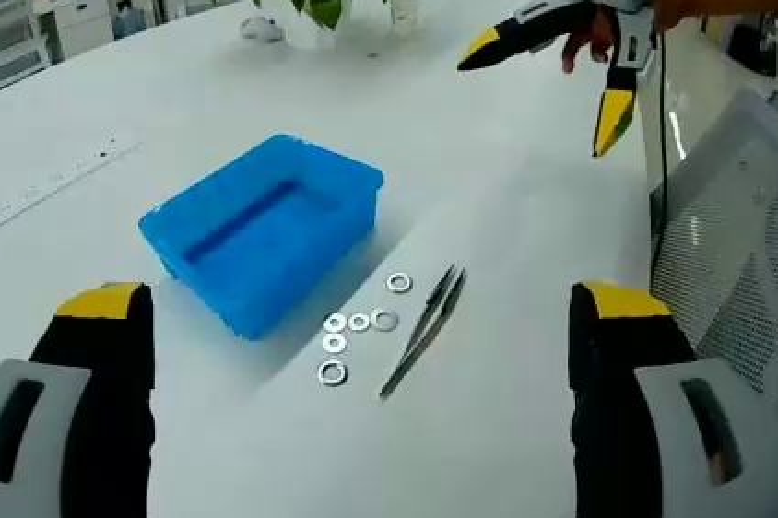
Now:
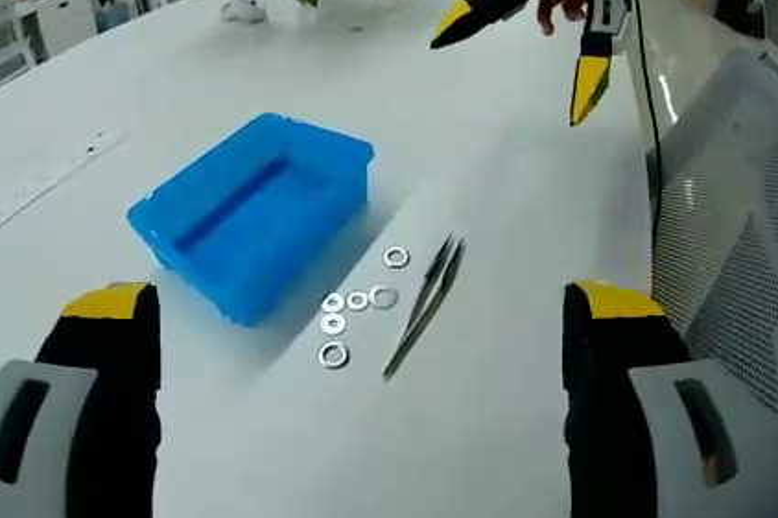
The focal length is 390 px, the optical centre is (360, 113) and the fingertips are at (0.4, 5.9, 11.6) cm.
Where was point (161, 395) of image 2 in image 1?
[156, 396]
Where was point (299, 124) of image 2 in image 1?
[312, 147]
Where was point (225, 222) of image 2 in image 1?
[234, 237]
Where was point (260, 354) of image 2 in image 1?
[262, 367]
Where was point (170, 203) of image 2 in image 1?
[181, 215]
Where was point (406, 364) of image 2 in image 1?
[404, 385]
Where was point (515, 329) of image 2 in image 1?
[512, 355]
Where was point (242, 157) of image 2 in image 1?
[254, 175]
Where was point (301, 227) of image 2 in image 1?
[308, 247]
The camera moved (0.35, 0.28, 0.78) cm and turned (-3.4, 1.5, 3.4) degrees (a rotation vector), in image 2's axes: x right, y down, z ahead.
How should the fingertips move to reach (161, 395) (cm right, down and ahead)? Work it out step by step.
Same point in image 1: (156, 396)
Lens distortion: too large to triangulate
Depth ≈ 17.3 cm
Right of the camera ≈ -12.5 cm
Down from the camera ≈ 17.7 cm
Offset = (right, down, depth) - fingertips = (-12.5, 17.7, 17.3) - (0.4, 5.9, 11.6) = (-12.9, 11.8, 5.7) cm
If I closed now, would that point be between the fingertips? no
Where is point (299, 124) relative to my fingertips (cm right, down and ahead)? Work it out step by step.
Same point in image 1: (312, 147)
Lens distortion: small
Corrected for the turn = (312, 147) rotated by (3.4, -1.5, -3.4) degrees = (303, 127)
Disparity in x = 303 - 299 = 4 px, too small to triangulate
Depth ≈ 34.1 cm
Right of the camera = (x - centre x) * depth / focal length = (299 - 360) * 34.1 / 390 = -5.3 cm
Down from the camera = (y - centre y) * depth / focal length = (124 - 113) * 34.1 / 390 = 1.0 cm
Offset = (right, down, depth) - fingertips = (-5.3, 1.0, 34.1) - (0.4, 5.9, 11.6) = (-5.7, -4.9, 22.5) cm
If I closed now, would that point be between the fingertips? no
